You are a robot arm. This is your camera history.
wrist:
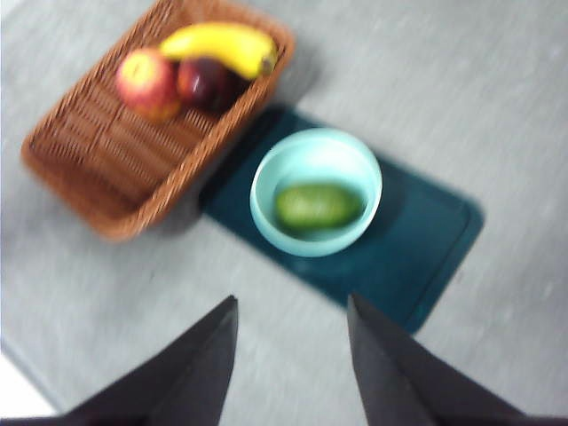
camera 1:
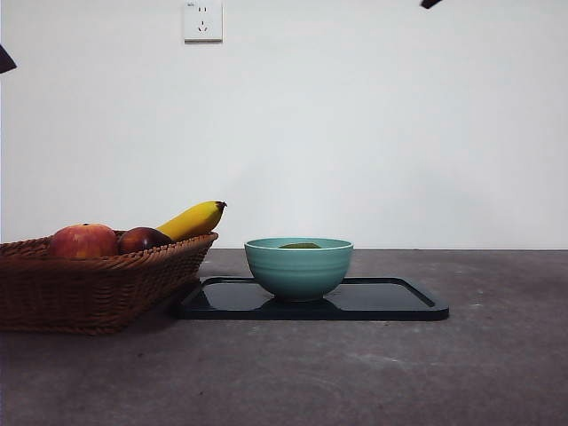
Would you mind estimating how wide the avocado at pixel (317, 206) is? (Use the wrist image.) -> roughly 4.5 centimeters
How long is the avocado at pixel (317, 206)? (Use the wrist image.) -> roughly 8.4 centimeters
